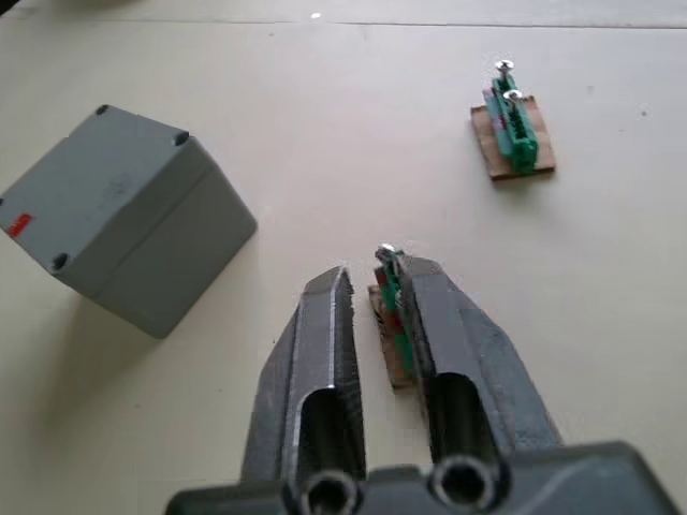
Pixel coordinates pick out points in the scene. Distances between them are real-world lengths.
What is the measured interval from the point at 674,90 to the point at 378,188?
133 mm

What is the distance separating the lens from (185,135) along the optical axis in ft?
0.553

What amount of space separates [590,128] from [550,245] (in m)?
0.063

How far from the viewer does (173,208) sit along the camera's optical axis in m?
0.169

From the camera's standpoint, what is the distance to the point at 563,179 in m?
0.172

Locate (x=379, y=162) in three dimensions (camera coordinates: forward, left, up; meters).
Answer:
(0.207, -0.018, 0.046)

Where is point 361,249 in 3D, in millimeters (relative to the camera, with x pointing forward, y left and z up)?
(183, -8, 3)

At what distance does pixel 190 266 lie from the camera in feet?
0.613

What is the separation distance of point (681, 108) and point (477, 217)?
0.096 metres

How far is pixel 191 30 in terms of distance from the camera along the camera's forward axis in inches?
13.54

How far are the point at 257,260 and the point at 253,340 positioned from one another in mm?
40

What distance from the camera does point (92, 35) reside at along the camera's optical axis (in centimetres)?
39.8

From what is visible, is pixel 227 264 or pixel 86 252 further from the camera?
pixel 227 264

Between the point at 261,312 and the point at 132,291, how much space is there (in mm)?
52

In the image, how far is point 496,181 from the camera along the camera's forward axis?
18.1cm

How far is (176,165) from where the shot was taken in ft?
0.534

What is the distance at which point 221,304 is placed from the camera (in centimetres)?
19.0

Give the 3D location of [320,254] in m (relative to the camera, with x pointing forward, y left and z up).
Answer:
(0.188, 0.010, 0.000)

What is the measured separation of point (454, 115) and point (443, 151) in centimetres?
2.5

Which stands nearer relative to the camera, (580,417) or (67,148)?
(580,417)
